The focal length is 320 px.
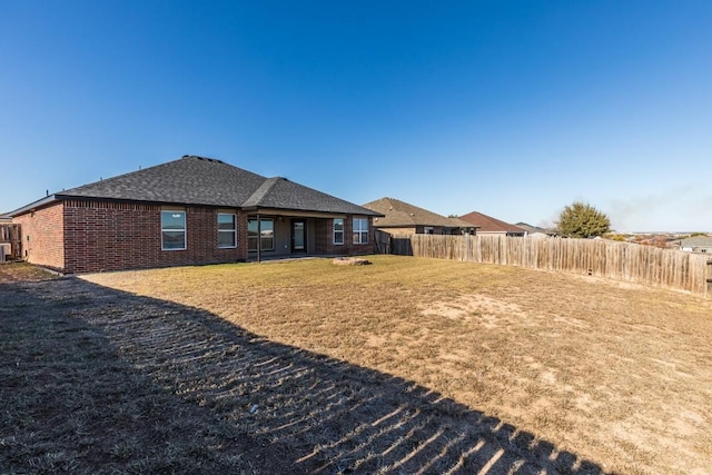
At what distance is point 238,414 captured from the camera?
2895mm

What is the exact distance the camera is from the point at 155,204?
13039mm

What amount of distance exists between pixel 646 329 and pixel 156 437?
7.83 metres

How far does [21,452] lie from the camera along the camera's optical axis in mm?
2215

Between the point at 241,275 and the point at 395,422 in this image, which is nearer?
the point at 395,422

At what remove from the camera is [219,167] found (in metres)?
18.7

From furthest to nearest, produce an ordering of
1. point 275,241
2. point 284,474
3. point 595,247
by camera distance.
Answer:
point 275,241, point 595,247, point 284,474

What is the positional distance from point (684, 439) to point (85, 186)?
16.4m

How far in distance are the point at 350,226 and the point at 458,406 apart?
1810 centimetres

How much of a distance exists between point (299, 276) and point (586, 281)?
34.5ft

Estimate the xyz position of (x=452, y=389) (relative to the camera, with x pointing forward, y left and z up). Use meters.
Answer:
(3.55, -1.06, -1.67)

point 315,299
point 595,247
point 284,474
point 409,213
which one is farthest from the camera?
point 409,213

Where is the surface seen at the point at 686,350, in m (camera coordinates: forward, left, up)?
(4.98, -5.10, -1.75)

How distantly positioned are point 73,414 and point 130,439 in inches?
29.8

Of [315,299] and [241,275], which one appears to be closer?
[315,299]

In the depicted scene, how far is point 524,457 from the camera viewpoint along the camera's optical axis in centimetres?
248

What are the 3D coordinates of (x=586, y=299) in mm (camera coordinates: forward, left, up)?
(8617, -6151, -1660)

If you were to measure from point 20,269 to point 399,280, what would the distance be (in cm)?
1451

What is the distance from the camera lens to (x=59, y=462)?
84.1 inches

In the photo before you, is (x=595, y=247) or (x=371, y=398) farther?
(x=595, y=247)

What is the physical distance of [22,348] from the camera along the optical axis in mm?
4184

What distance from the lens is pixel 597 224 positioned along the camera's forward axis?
3519 cm

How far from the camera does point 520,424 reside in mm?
2928
